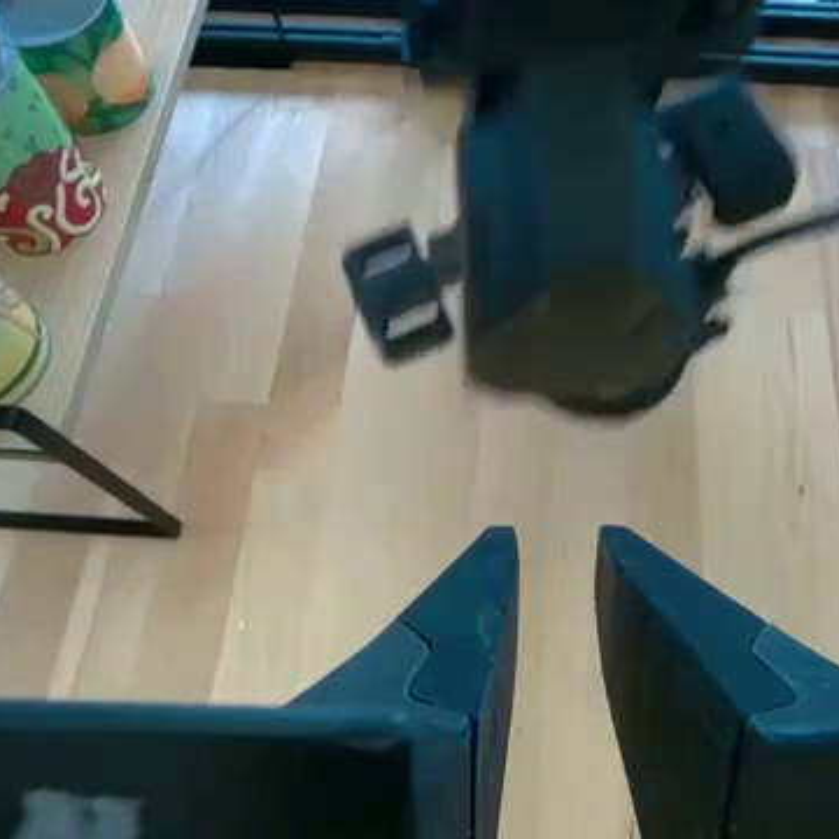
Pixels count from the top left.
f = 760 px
What's the planar correction from the current tool axis to the small can @ (73, 36)?
1) right by 207 mm, down by 110 mm 2) left by 207 mm, down by 110 mm 3) left by 207 mm, up by 110 mm 4) right by 207 mm, up by 110 mm
-> 3
How far away along the pointing direction is the small can @ (73, 36) from the gripper fingertips?
1) 176 mm 2) 302 mm
-> 2
